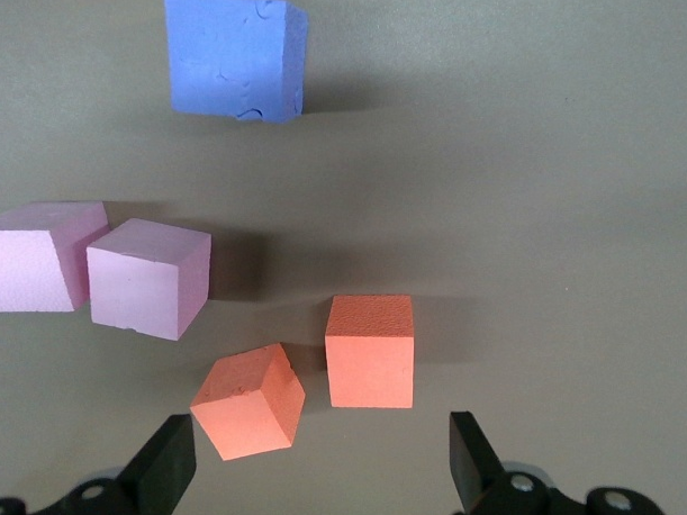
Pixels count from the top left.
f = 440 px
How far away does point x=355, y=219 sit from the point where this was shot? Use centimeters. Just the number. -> 31.7
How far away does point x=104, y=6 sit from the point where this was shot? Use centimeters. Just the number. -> 27.6
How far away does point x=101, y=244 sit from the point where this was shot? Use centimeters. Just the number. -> 28.6
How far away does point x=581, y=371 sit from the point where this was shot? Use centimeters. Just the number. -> 35.2
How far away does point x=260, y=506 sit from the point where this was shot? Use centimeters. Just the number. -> 45.7
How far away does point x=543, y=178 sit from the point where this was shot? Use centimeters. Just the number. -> 29.2
